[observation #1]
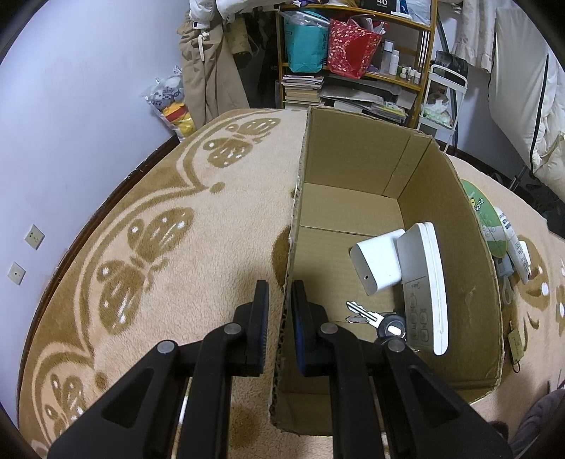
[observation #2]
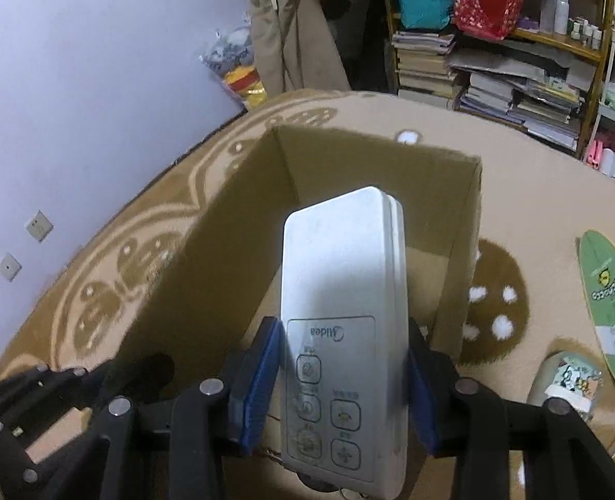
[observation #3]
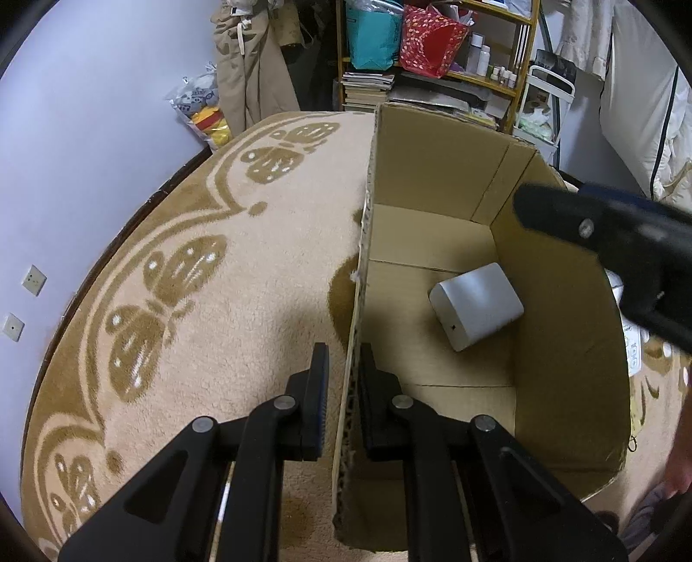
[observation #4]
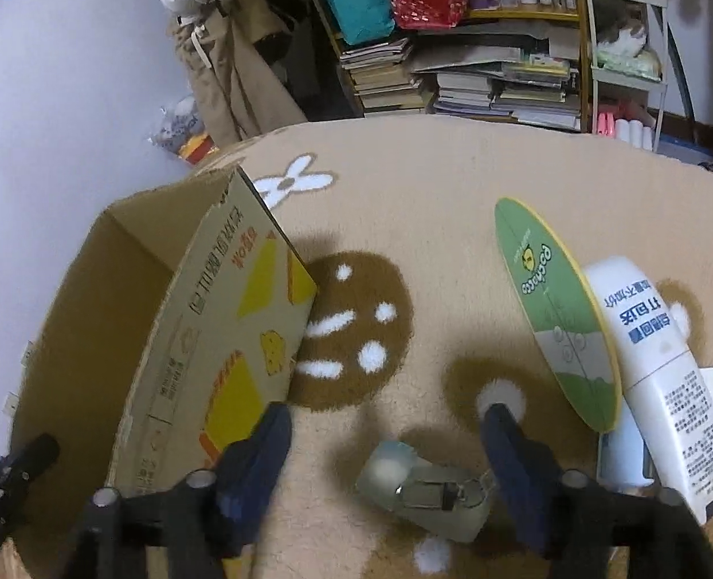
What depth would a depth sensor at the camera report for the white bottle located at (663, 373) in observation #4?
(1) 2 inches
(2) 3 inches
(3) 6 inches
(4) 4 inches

(4)

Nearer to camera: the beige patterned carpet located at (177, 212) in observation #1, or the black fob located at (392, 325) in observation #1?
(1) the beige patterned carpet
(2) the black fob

(2)

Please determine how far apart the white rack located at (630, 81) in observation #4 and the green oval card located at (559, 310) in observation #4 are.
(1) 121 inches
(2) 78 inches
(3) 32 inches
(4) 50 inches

(3)

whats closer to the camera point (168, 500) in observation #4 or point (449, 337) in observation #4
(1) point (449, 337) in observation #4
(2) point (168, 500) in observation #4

(2)

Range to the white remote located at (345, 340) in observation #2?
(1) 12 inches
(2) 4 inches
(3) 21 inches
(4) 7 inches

(2)

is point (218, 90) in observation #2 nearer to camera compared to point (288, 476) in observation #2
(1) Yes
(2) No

(2)

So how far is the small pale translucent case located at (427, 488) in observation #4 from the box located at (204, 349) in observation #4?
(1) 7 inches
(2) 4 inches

(2)

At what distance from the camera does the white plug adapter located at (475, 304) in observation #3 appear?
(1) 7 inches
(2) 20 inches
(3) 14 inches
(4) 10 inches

(1)

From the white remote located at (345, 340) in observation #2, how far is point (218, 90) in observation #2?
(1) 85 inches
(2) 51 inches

(2)

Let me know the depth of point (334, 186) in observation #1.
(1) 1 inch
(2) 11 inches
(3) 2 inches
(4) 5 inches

(2)

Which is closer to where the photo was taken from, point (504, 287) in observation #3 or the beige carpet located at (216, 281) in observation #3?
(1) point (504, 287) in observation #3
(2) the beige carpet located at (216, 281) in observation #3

(1)

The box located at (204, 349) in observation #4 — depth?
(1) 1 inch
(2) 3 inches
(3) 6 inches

(3)

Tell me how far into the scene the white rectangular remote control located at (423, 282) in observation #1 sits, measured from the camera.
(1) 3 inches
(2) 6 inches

(2)

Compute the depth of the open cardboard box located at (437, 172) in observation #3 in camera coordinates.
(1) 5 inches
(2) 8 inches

(2)

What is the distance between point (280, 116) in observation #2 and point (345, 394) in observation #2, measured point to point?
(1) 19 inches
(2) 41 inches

(1)

